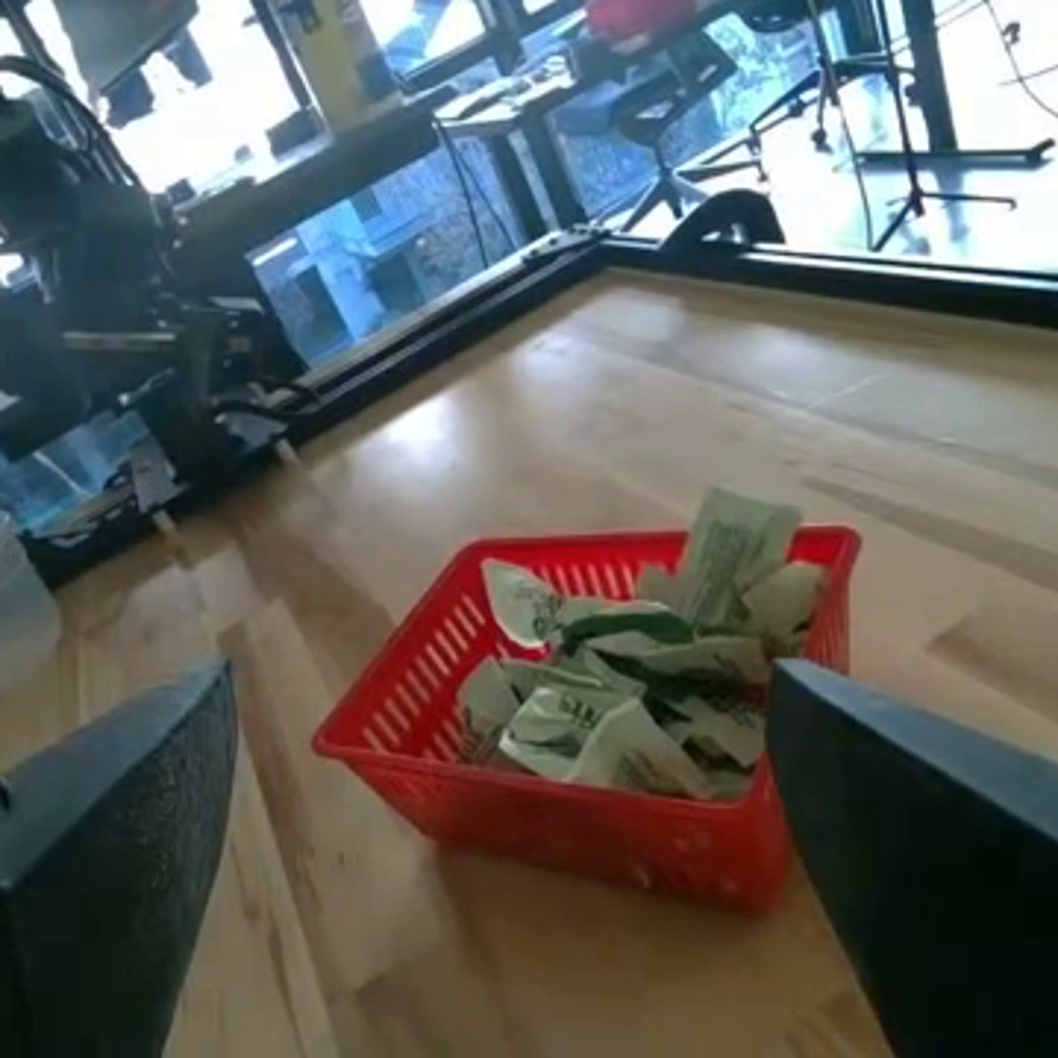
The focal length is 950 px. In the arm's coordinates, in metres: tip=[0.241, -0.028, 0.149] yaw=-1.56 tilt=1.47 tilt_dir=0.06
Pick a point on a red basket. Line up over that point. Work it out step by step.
Red basket: pixel (697, 850)
Where the gripper would land: below the image
Error right in the image ≈ 0.001 m
Error up in the image ≈ 0.093 m
Image right, in the arm's axes = (cos(yaw), sin(yaw)) = (cos(-1.56), sin(-1.56)) = (0.011, -1.000)
Image up, in the arm's axes = (-sin(yaw), cos(yaw)) = (1.000, 0.011)
Move = error right · image right + error up · image up = 0.001 · (0.011, -1.000) + 0.093 · (1.000, 0.011) = (0.093, 0.000) m
Goal = tip + move = (0.241, -0.028) + (0.093, 0.000) = (0.334, -0.028) m
Length of the move = √(0.093² + 0.000²) = 0.093 m
Already lined up (within 0.02 m)? 0.093 ≥ 0.02, so no
